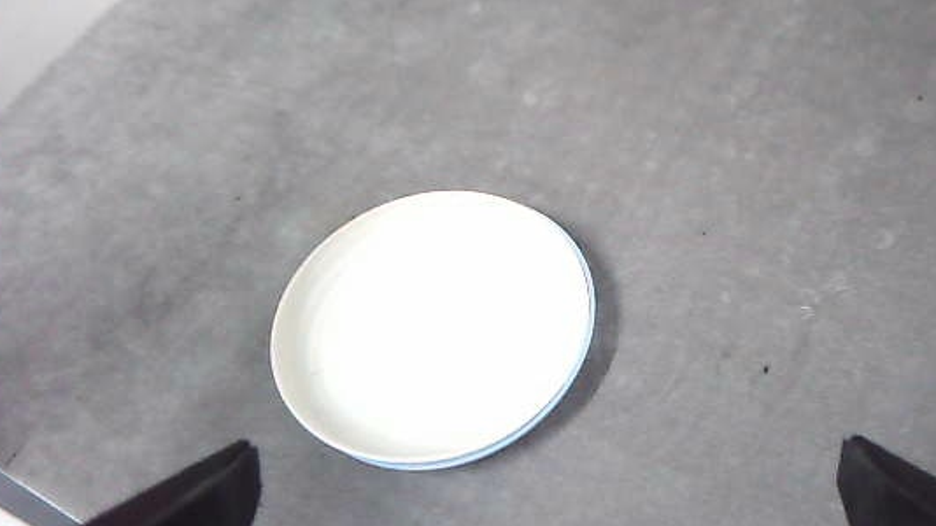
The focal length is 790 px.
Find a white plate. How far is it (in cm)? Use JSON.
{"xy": [432, 334], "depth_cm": 51.2}
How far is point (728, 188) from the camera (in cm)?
54.2
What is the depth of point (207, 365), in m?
0.55
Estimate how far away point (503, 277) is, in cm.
51.8
